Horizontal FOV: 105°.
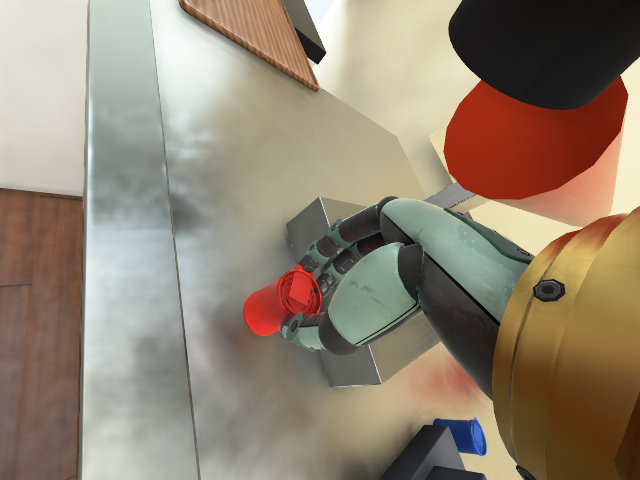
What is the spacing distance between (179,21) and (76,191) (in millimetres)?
921

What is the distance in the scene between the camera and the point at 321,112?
47.4cm

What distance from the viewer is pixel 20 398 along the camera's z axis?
0.651 metres

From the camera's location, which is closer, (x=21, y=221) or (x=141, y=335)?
(x=141, y=335)

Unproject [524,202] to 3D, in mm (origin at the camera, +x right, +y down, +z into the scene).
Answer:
(56, -10, 68)

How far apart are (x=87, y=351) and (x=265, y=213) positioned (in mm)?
175

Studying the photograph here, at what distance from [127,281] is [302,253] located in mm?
145

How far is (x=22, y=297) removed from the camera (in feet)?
2.386

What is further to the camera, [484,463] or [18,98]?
[18,98]

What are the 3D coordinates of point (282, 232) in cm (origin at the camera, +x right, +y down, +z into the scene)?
(-4.1, -0.8, 27.3)

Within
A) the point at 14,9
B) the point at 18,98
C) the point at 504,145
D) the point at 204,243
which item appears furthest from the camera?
the point at 18,98

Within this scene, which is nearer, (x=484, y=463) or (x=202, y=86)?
(x=202, y=86)

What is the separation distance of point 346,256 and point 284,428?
141 millimetres

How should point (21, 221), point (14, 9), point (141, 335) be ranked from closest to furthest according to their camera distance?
point (141, 335) → point (14, 9) → point (21, 221)

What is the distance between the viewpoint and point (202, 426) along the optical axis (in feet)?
0.511

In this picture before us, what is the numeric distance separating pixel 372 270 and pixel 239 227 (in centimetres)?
18.6

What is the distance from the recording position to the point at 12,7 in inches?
17.97

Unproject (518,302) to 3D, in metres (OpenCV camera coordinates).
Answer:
(0.035, 0.011, 0.044)

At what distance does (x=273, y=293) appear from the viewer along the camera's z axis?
0.143 m

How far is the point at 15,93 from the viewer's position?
1.895 ft

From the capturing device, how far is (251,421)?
0.175 meters

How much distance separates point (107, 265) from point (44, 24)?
0.691 meters

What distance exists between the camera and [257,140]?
31.2cm
